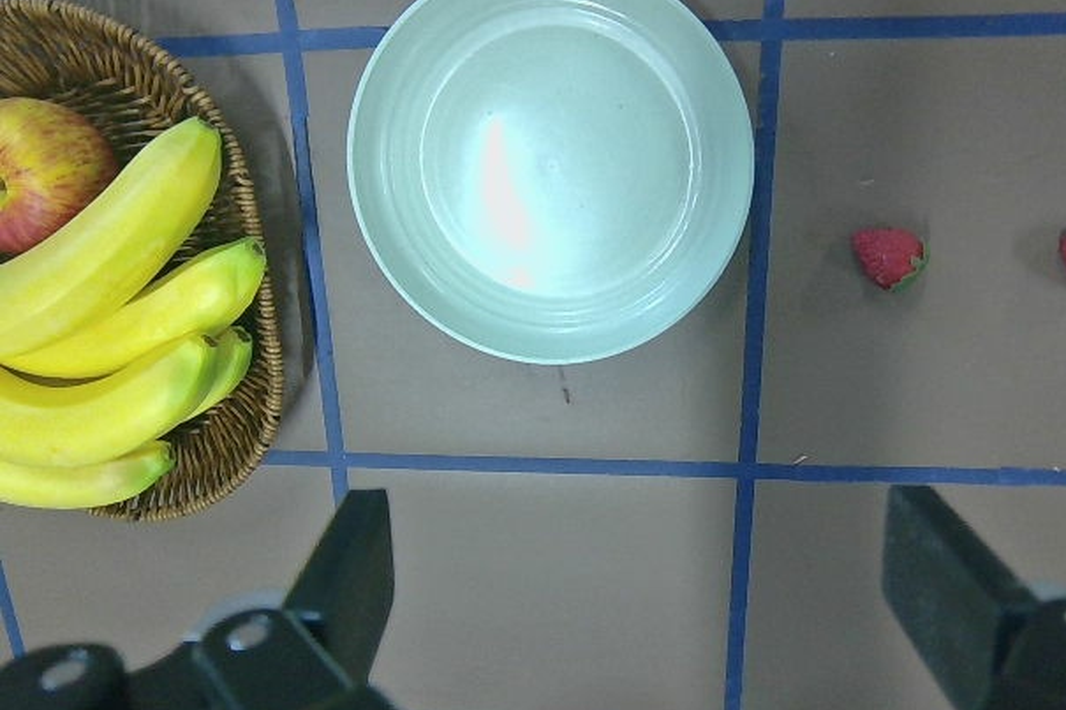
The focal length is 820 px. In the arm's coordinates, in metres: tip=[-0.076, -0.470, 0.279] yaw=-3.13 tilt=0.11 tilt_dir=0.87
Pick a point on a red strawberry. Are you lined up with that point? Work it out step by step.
Red strawberry: pixel (890, 254)
Going straight down, the gripper lands at: (650, 226)
Gap right in the image ≈ 0.116 m
Gap up in the image ≈ -0.010 m
Image right, in the arm's axes = (cos(yaw), sin(yaw)) = (cos(-3.13), sin(-3.13)) = (-1.000, -0.012)
Image up, in the arm's axes = (-sin(yaw), cos(yaw)) = (0.012, -1.000)
Move = gap right · image right + gap up · image up = 0.116 · (-1.000, -0.012) + (-0.010) · (0.012, -1.000) = (-0.116, 0.009) m
Target = tip + move = (-0.076, -0.470) + (-0.116, 0.009) = (-0.192, -0.461) m
Distance to move = √((-0.116)² + 0.009²) = 0.116 m
Lined up (within 0.02 m)? 0.116 ≥ 0.02, so no
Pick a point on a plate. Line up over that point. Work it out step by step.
Plate: pixel (550, 125)
Going straight down, the gripper lands at: (650, 226)
Gap right in the image ≈ -0.050 m
Gap up in the image ≈ 0.052 m
Image right, in the arm's axes = (cos(yaw), sin(yaw)) = (cos(-3.13), sin(-3.13)) = (-1.000, -0.012)
Image up, in the arm's axes = (-sin(yaw), cos(yaw)) = (0.012, -1.000)
Move = gap right · image right + gap up · image up = -0.050 · (-1.000, -0.012) + 0.052 · (0.012, -1.000) = (0.051, -0.051) m
Target = tip + move = (-0.076, -0.470) + (0.051, -0.051) = (-0.025, -0.521) m
Distance to move = √(0.051² + (-0.051)²) = 0.072 m
Lined up to begin with (within 0.02 m)? 0.072 ≥ 0.02, so no
